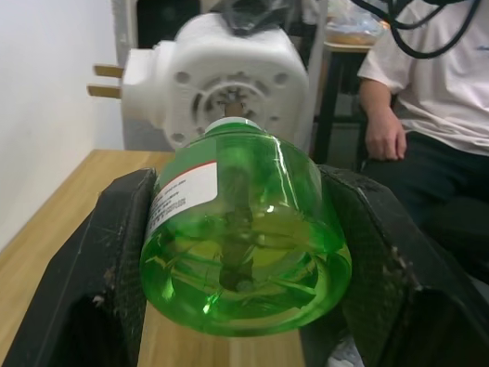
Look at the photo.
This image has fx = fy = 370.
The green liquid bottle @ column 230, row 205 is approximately 4.1 centimetres in width.
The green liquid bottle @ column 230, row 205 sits 6.9 centimetres from the camera.
